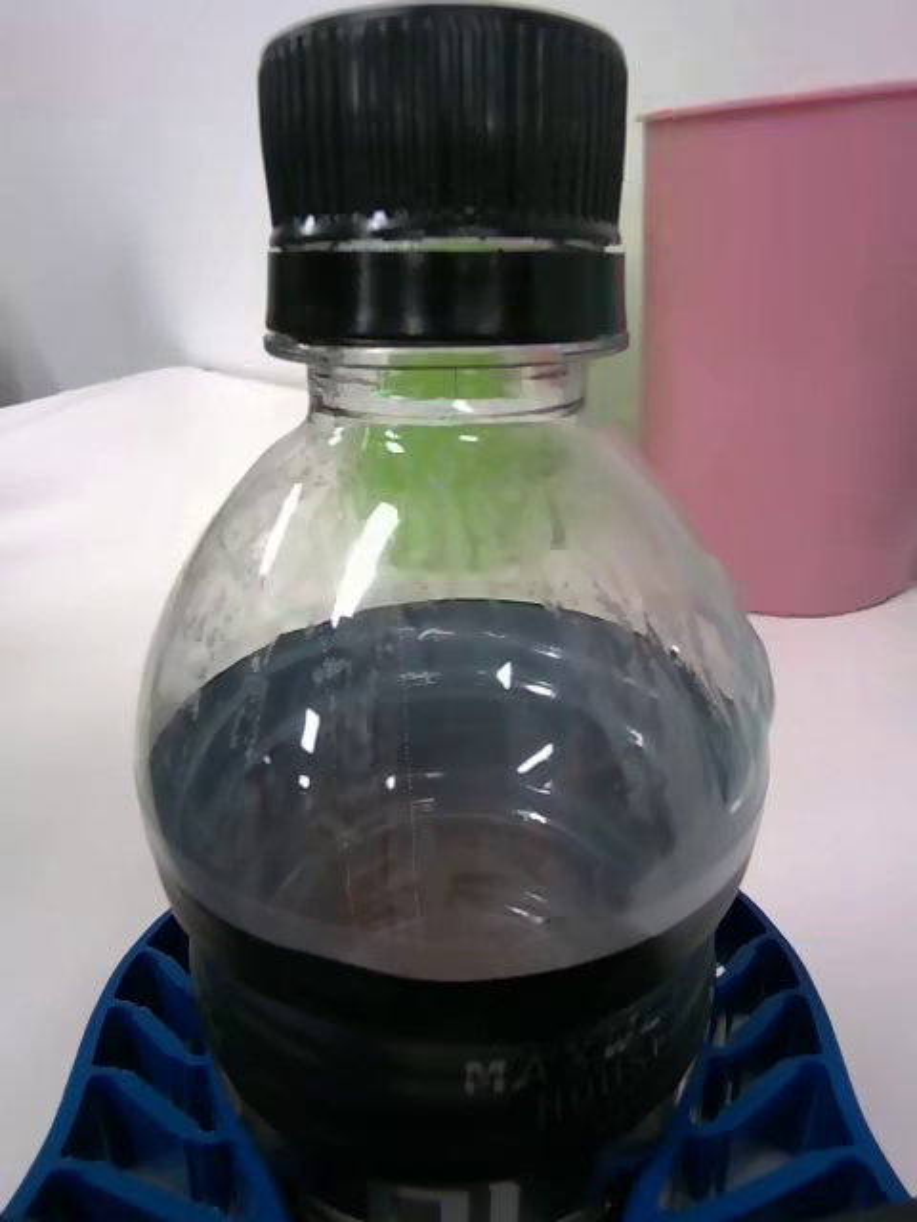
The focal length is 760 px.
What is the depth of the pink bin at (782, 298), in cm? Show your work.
Physical size ≈ 21.8 cm
Opposite edges: (779, 102), (779, 613)
Size in the image = 613 - 102 = 511 px
Distance from the camera = focal length × physical size / size in the image = 760 × 21.8 / 511 = 32.4 cm
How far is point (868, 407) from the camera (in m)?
0.320
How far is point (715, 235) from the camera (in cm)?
30.8
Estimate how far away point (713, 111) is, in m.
0.284
